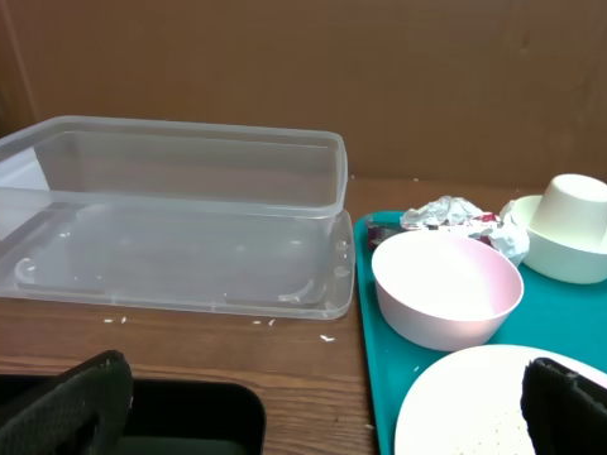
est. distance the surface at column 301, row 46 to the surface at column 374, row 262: 32.5 centimeters
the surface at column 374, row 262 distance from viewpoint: 33.3 centimeters
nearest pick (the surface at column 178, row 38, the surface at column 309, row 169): The surface at column 309, row 169
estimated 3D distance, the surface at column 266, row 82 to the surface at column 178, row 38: 12.0 centimeters
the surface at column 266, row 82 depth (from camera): 54.9 centimeters
